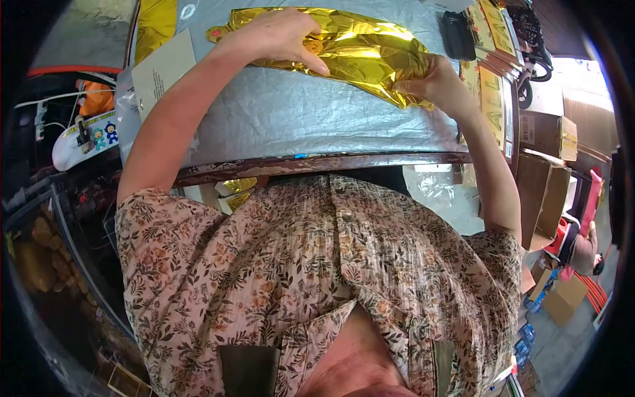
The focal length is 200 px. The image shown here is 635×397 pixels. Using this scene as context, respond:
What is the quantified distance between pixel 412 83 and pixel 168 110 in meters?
0.325

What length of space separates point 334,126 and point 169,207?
0.857 ft

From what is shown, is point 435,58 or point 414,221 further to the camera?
point 414,221

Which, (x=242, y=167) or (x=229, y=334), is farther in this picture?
(x=242, y=167)

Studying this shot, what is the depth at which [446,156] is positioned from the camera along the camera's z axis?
30.5 cm

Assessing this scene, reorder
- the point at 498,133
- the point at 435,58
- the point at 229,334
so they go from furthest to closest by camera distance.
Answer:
the point at 498,133 → the point at 435,58 → the point at 229,334

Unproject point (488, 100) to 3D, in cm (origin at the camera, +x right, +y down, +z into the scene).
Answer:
(35.5, -19.7, 25.9)

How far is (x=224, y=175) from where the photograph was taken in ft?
1.065

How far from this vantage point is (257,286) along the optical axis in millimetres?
181

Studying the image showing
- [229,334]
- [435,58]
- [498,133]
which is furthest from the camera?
[498,133]

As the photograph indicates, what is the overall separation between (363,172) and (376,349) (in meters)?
0.429

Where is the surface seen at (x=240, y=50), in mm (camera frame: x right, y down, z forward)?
(-75, -152, 161)

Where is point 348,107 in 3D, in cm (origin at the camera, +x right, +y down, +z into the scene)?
(5.6, -14.4, 30.0)

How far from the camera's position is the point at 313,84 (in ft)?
0.948

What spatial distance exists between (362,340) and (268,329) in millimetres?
86

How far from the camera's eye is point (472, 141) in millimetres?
219

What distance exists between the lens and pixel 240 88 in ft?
0.949

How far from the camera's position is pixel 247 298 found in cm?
16.9

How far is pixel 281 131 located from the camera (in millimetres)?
313

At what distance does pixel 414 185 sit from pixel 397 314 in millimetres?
1097

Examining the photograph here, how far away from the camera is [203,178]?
1.073ft

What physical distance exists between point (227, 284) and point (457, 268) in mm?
289
